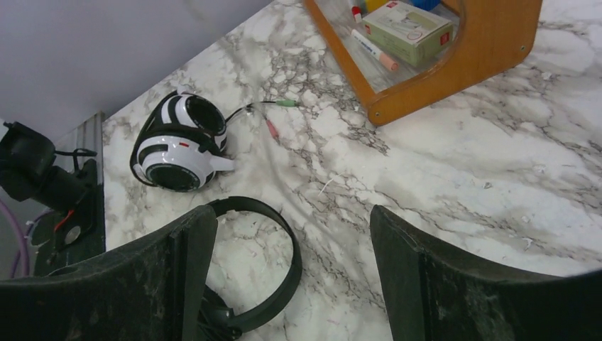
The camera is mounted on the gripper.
Starting from the centre of the picture, which direction leads toward the white headphones @ column 176, row 160, right or left?

left

Discarding the one that sits higher in the picture, which of the white headphones @ column 176, row 160 or the black headphones @ column 222, row 326 is kept?

the black headphones

Would you disagree or agree with calling it a mistake to say the black headphones @ column 222, row 326 is right of the gripper from the camera's view?

agree

